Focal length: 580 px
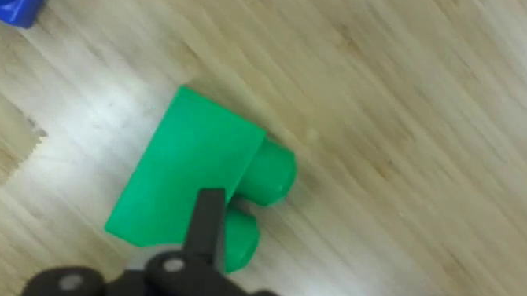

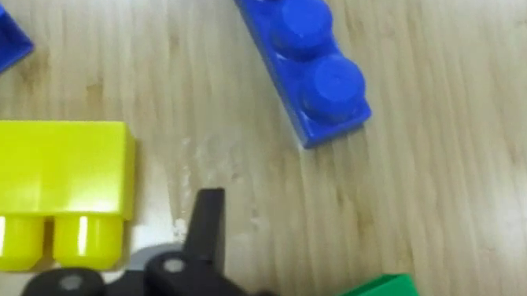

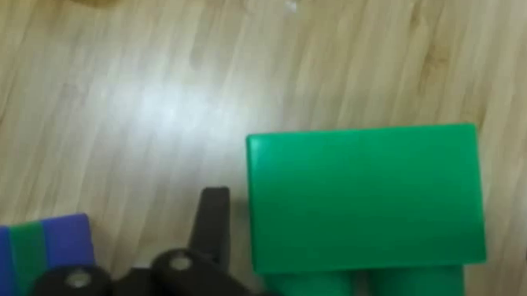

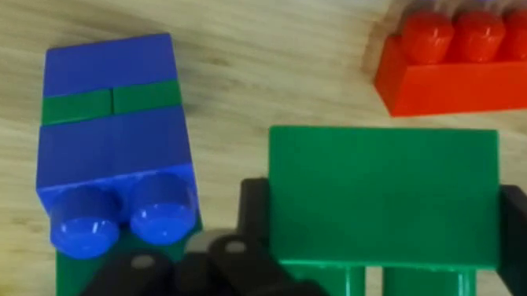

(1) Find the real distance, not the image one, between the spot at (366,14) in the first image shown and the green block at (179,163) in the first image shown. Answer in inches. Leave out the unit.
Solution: 4.2
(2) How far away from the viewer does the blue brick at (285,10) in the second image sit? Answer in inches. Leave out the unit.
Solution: 9.5
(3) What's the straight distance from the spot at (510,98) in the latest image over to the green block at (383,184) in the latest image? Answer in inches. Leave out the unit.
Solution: 9.4
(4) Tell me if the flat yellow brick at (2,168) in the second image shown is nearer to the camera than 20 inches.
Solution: yep
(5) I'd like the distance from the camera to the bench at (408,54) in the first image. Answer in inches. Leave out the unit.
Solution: 10.2
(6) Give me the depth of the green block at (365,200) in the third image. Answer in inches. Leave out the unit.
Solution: 5.9
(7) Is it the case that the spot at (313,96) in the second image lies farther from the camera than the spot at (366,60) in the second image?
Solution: nope
